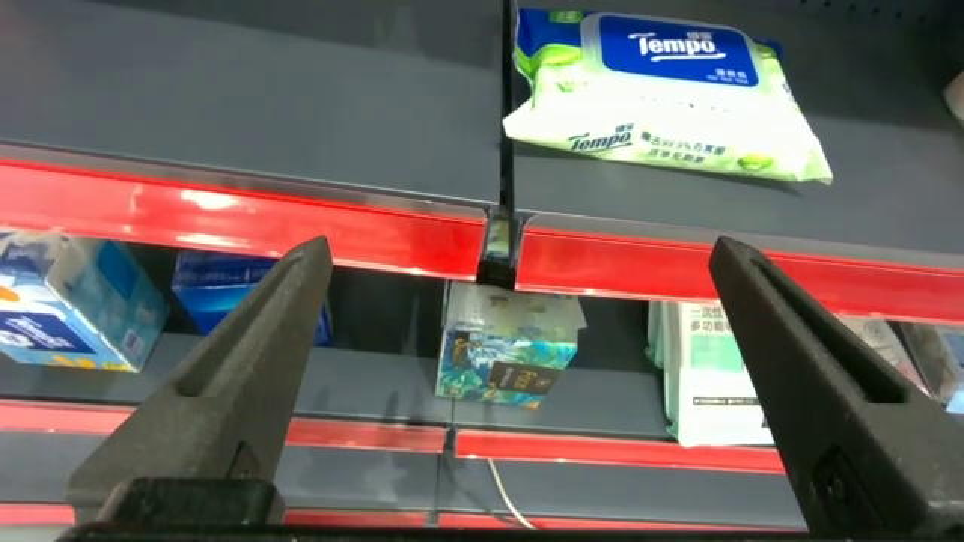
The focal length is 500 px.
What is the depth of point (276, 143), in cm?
28.0
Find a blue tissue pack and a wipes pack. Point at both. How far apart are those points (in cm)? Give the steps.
Blue tissue pack: pixel (216, 277), depth ≈ 49.1 cm
Wipes pack: pixel (660, 91), depth ≈ 28.5 cm
Difference in the image plane ≈ 38.2 cm
Depth difference = 49.1 − 28.5 = 20.6 cm
Total distance = √(difference in the image plane² + depth difference²) = √(38.2² + 20.6²) = 43.4 cm
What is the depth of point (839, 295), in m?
0.31
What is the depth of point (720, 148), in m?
0.29
